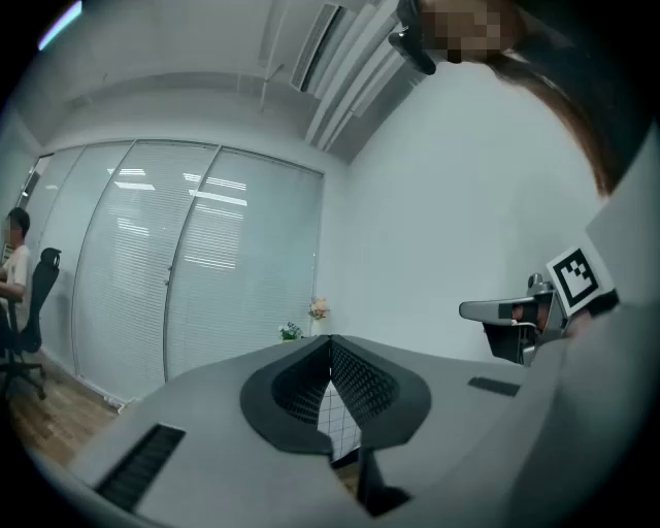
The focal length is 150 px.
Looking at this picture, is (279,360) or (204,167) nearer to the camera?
(279,360)

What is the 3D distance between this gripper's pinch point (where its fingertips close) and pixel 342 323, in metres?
1.24

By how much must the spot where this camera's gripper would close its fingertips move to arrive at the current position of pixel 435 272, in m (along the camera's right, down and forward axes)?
(0.499, -0.001, 0.550)

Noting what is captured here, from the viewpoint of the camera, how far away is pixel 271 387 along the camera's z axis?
0.05m

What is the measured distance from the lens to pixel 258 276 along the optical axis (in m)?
1.09

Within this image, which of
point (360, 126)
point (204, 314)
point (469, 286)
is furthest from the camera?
point (360, 126)

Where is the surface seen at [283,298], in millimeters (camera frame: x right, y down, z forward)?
(-355, 281, 1143)

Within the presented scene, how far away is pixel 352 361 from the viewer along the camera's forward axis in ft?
0.26

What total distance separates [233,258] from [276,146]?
1.21 metres

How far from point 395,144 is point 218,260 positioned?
1.61m

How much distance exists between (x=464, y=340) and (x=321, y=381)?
703 mm

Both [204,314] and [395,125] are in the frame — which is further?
[395,125]

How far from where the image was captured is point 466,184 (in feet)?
1.77

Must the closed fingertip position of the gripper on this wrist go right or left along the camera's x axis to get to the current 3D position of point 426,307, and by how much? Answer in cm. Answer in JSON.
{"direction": "right", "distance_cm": 46.3}

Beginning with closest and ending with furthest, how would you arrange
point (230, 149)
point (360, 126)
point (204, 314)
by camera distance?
point (204, 314) → point (230, 149) → point (360, 126)

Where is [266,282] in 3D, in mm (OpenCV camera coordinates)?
(-472, 152, 1113)

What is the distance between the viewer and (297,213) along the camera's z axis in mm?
1324

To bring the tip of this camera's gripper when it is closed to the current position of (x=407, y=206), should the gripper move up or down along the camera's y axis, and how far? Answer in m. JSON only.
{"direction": "up", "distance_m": 0.392}

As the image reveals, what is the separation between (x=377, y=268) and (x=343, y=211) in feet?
2.47

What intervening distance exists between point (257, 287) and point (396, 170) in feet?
4.35

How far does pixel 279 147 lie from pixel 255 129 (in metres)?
0.39

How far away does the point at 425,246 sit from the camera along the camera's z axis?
0.73 meters

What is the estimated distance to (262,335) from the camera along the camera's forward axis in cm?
102.1

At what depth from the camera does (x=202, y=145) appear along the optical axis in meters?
1.02

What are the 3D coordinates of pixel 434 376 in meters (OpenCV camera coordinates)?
(0.045, 0.050, 0.050)

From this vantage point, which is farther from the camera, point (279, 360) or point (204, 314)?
point (204, 314)

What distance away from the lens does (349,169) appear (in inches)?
65.19
